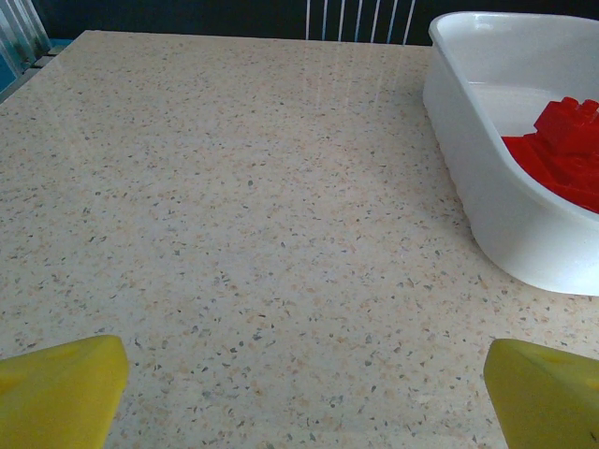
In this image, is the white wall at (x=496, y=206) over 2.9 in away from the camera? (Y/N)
Y
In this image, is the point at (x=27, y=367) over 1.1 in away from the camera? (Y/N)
Y
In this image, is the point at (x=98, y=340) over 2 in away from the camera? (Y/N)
Y
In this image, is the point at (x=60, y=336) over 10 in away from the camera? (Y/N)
N
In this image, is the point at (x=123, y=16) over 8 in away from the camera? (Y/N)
Y
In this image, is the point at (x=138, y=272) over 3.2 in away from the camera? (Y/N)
Y
